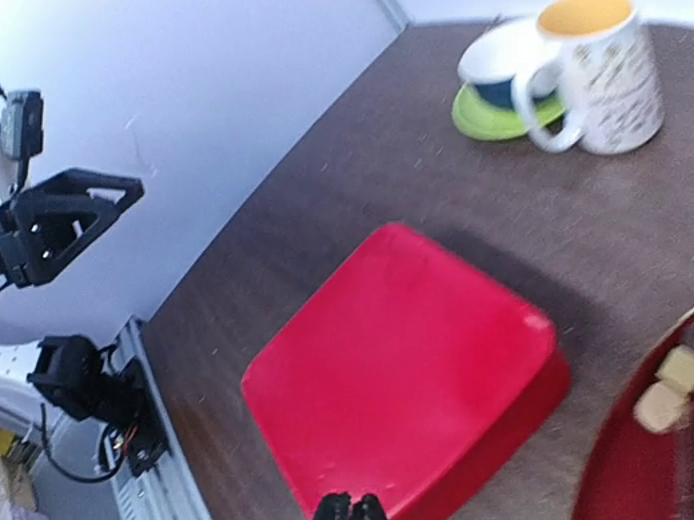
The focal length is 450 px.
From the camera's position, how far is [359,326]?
1.023 ft

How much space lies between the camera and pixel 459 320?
0.871ft

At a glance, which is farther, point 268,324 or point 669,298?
point 268,324

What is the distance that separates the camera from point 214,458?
1.345 ft

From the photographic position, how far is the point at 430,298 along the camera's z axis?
0.950ft

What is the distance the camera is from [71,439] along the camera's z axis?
607mm

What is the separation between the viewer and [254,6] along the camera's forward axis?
0.64 meters

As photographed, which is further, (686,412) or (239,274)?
(239,274)

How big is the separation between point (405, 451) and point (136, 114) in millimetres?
599

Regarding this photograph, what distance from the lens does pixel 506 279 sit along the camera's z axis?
340mm

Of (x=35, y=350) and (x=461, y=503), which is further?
(x=35, y=350)

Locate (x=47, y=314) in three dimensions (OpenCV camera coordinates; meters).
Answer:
(-0.479, 0.084, 0.611)

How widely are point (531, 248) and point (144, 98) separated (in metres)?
0.57

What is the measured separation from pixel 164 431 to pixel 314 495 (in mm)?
305

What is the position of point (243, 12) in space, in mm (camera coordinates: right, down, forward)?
(-163, -395, 635)

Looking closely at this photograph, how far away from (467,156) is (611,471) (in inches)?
12.94

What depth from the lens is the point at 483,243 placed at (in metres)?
0.37

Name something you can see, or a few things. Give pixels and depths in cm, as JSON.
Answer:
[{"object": "box", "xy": [403, 379], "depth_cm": 26.5}]
